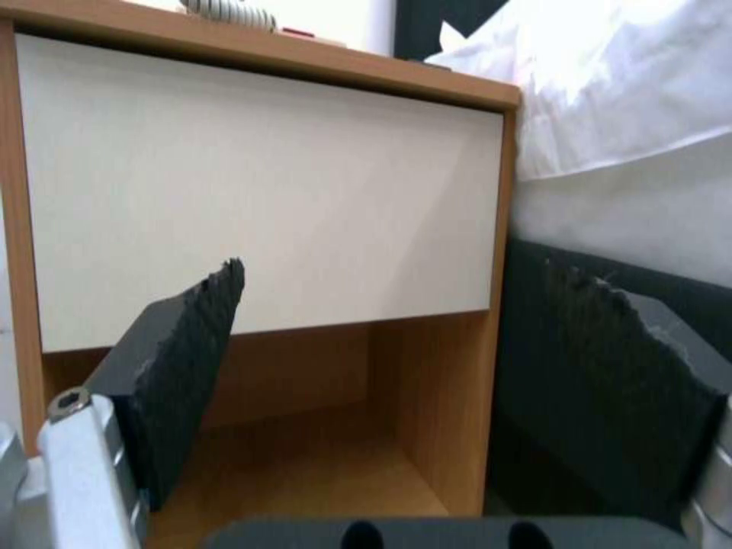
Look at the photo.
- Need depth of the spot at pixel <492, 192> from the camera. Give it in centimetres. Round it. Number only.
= 38
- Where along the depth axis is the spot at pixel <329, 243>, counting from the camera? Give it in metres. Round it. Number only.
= 0.32
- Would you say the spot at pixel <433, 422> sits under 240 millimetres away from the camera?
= Nope.
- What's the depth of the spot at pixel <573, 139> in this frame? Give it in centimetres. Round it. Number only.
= 29
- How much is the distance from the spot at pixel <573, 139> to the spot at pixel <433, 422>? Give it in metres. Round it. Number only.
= 0.32
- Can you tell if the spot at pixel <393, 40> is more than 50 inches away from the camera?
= Nope.
